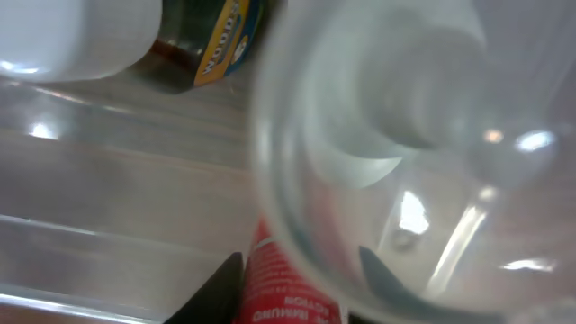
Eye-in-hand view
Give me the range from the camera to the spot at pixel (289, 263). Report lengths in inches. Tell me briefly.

That's 3.3 inches.

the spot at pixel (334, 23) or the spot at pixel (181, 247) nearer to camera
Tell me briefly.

Should be the spot at pixel (334, 23).

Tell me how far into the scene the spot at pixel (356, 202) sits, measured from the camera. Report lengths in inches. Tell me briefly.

Roughly 7.3 inches from the viewpoint.

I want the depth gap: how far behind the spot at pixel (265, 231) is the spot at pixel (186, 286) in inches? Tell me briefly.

Roughly 5.2 inches farther from the camera.

